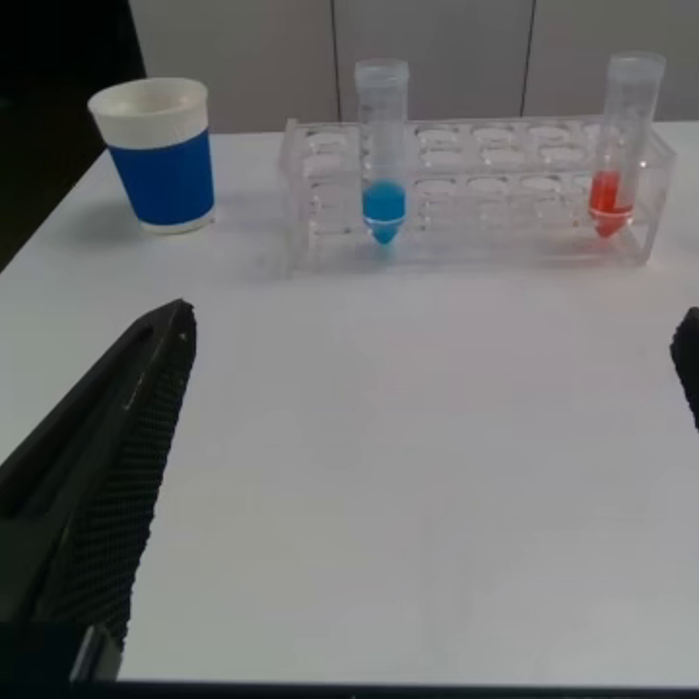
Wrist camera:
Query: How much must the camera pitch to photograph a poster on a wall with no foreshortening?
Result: 40°
